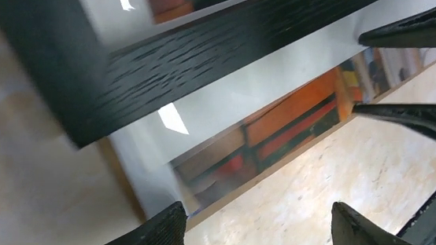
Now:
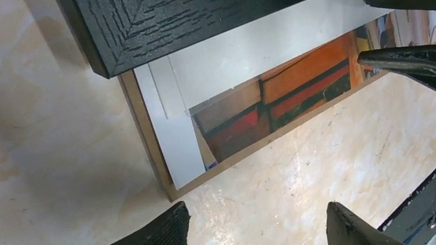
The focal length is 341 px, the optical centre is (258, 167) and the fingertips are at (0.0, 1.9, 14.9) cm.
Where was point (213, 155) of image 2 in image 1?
[198, 202]
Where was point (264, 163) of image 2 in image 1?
[252, 204]
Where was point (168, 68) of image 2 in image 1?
[143, 127]
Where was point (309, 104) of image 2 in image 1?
[297, 142]
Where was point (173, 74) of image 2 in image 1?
[148, 134]
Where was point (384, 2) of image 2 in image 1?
[375, 43]
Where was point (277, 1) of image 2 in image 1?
[251, 54]
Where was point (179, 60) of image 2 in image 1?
[155, 118]
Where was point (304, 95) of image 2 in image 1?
[290, 133]
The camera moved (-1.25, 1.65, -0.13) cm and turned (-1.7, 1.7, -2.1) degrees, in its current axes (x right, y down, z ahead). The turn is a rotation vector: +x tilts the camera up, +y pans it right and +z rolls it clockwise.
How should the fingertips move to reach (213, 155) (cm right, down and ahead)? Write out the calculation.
In image 1: (198, 202)
Lens distortion: small
Without the rotation = (198, 202) rotated by (1.7, -1.7, 2.1) degrees = (187, 190)
Shift in y = 190 - 155 = 35 px
Pixels from centre = 190 - 167 = 23 px
Depth = (focal length × move down - pixels from centre × move ahead) / shift = (341 × 1.65 - 23 × (-0.13)) / 35 = (562.65 - (-2.99)) / 35 = 565.64 / 35 = 16.2 cm
Right of the camera = (x - centre x) × depth / focal length = (213 - 258) × 16.2 / 341 = -2.1 cm
Down from the camera = (y - centre y) × depth / focal length = (155 - 167) × 16.2 / 341 = -0.6 cm
From the fingertips = (right, down, depth) - fingertips = (-2.1, -0.6, 16.2) - (0.0, 1.9, 14.9) = (-2.1, -2.5, 1.3) cm
Is that point where the fingertips would close? no
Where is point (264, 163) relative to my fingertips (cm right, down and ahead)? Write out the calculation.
In image 1: (252, 204)
Lens distortion: small
Without the rotation = (252, 204) rotated by (1.7, -1.7, 2.1) degrees = (241, 193)
Shift in y = 193 - 163 = 30 px
Pixels from centre = 193 - 167 = 26 px
Depth = (focal length × move down - pixels from centre × move ahead) / shift = (341 × 1.65 - 26 × (-0.13)) / 30 = (562.65 - (-3.38)) / 30 = 566.03 / 30 = 18.9 cm
Right of the camera = (x - centre x) × depth / focal length = (264 - 258) × 18.9 / 341 = 0.3 cm
Down from the camera = (y - centre y) × depth / focal length = (163 - 167) × 18.9 / 341 = -0.2 cm
From the fingertips = (right, down, depth) - fingertips = (0.3, -0.2, 18.9) - (0.0, 1.9, 14.9) = (0.3, -2.1, 4.0) cm
Is that point where the fingertips would close? no
